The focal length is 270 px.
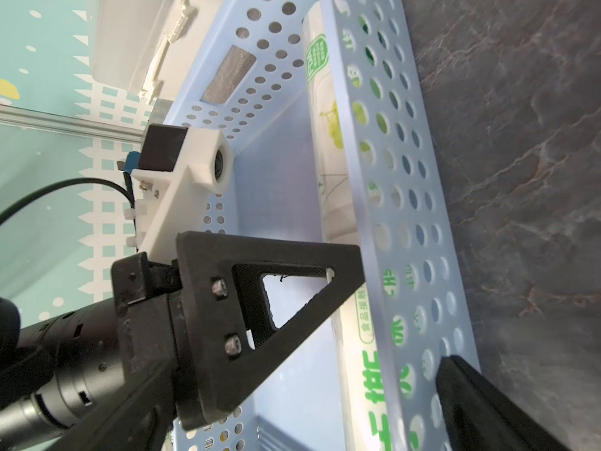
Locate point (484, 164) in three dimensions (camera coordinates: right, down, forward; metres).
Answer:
(0.088, -0.027, 0.129)

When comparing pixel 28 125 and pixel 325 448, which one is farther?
pixel 28 125

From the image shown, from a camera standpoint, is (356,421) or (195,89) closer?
(356,421)

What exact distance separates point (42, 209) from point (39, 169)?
105 millimetres

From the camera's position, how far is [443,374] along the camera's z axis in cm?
9.3

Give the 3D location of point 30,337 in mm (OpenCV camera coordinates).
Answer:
(-132, 51, 134)

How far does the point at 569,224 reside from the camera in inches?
4.18

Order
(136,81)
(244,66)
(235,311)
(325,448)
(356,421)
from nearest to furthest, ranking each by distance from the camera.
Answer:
1. (235,311)
2. (356,421)
3. (244,66)
4. (325,448)
5. (136,81)

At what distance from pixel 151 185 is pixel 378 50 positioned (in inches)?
5.57

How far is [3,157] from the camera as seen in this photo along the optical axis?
698 millimetres

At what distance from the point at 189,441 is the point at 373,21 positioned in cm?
34.2

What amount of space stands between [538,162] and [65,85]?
88.4 cm

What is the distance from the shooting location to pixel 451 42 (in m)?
0.141

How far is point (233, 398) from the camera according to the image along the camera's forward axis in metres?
0.096

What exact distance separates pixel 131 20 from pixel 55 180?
662mm

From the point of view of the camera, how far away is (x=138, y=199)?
0.548 feet

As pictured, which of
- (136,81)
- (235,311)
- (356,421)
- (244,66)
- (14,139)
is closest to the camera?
(235,311)

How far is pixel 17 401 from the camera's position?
12.5cm

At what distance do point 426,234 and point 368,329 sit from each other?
0.048 metres

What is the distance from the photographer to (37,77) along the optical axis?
611mm

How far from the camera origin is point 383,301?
86mm

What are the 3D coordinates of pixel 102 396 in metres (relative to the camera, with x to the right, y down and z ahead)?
(-0.090, 0.073, 0.125)

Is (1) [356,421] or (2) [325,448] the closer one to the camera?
(1) [356,421]
